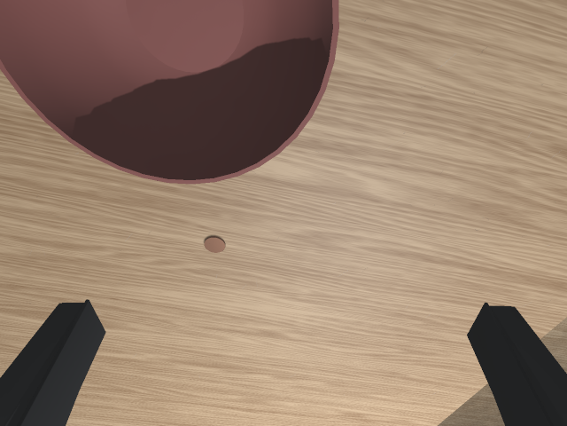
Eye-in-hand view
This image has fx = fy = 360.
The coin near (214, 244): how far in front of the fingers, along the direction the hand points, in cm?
19.4 cm

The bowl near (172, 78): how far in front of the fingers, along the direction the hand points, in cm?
19.0 cm

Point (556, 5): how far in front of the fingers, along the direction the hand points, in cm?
19.6 cm

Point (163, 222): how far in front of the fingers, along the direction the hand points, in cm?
19.6 cm

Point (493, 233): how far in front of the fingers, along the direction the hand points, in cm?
19.6 cm

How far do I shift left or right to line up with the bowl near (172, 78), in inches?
left: 3.1 in

